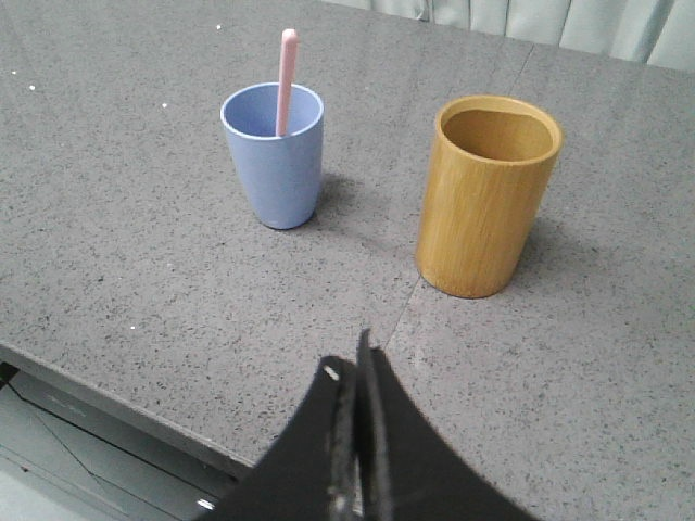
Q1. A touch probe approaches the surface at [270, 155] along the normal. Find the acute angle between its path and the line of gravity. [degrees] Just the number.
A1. 85

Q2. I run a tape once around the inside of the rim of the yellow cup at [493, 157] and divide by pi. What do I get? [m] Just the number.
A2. 0.076

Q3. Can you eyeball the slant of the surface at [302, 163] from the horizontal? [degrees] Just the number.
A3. 84

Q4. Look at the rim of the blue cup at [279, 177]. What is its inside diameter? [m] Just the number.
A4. 0.074

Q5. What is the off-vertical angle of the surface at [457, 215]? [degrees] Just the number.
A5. 0

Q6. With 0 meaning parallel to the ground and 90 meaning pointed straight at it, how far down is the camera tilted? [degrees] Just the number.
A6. 48

